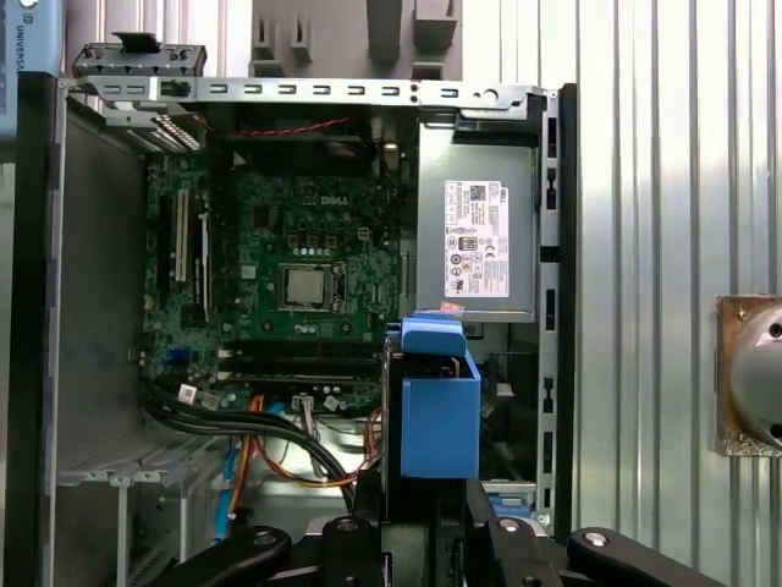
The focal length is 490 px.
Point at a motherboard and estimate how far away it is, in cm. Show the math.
Location: (273, 280)
Edges: (145, 278), (397, 290)
Span in the image = √((397 - 145)² + (290 - 278)²) = 252 px
Physical span ≈ 23.9 cm
Depth = focal length · physical span / span in the image = 490 · 23.9 / 252 = 46.5 cm
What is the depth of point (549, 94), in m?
0.313
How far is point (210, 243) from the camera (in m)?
0.392
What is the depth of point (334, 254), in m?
0.459
